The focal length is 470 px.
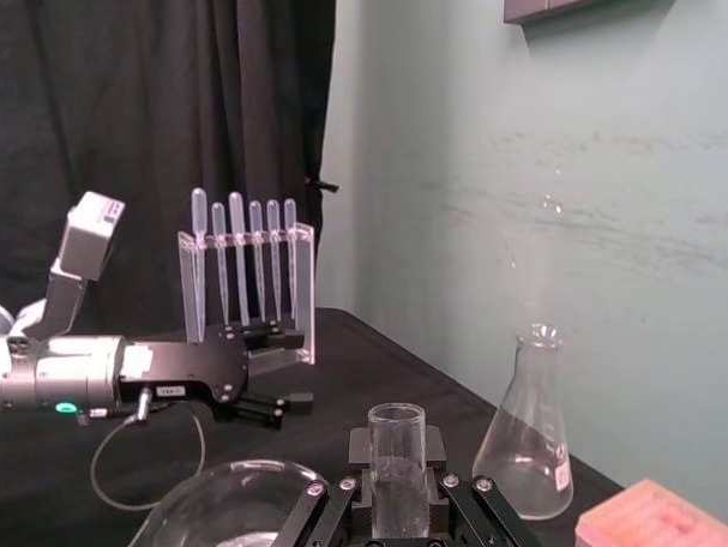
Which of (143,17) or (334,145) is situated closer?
(143,17)

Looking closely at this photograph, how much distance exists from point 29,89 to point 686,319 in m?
1.286

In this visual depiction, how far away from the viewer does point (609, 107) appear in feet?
2.231

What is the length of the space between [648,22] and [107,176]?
108.4 cm

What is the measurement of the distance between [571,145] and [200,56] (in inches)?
29.61

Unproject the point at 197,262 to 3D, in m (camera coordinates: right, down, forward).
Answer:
(-0.197, -0.013, 0.558)

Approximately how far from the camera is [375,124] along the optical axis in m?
1.225

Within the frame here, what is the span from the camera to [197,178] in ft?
3.604

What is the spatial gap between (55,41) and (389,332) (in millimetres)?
1022

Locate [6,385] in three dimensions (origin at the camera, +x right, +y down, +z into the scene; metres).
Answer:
(-0.255, 0.080, 0.335)

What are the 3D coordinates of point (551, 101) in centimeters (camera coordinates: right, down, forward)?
(30.5, -28.0, 76.4)

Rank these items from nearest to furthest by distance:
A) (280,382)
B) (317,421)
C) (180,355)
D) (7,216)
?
(180,355) < (317,421) < (280,382) < (7,216)

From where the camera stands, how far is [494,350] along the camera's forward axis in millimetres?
958

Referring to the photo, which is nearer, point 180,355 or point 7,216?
point 180,355

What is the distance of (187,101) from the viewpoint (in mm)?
1056

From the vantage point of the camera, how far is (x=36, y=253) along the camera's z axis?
108.5 cm

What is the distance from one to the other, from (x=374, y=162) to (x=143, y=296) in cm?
68.5

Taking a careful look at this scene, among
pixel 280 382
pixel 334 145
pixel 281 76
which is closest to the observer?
pixel 280 382

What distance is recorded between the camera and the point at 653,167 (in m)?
0.639

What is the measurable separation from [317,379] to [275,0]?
27.18 inches

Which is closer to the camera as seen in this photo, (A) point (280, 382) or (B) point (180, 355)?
(B) point (180, 355)

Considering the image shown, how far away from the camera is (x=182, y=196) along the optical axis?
1113mm

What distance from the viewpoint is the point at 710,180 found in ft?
1.903
